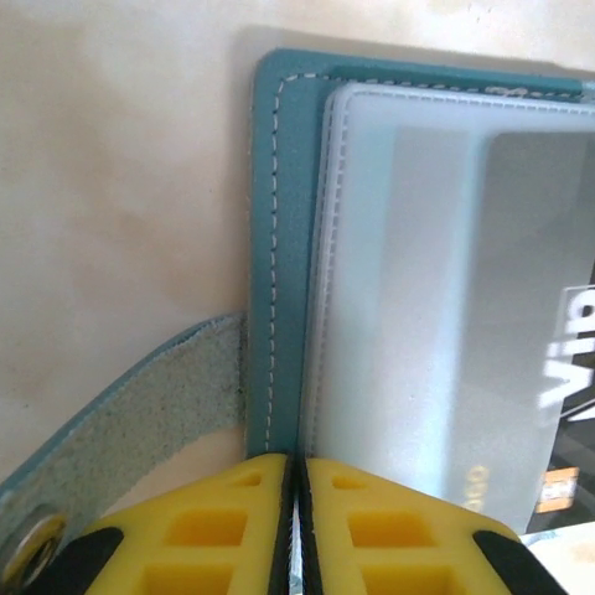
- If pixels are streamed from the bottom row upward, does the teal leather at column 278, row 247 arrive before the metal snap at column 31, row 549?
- no
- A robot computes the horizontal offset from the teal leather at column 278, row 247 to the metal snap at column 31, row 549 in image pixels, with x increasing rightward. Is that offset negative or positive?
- negative
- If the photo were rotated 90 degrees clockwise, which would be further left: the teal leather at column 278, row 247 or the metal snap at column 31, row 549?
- the metal snap
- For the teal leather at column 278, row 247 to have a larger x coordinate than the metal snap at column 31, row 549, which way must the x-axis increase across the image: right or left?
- right
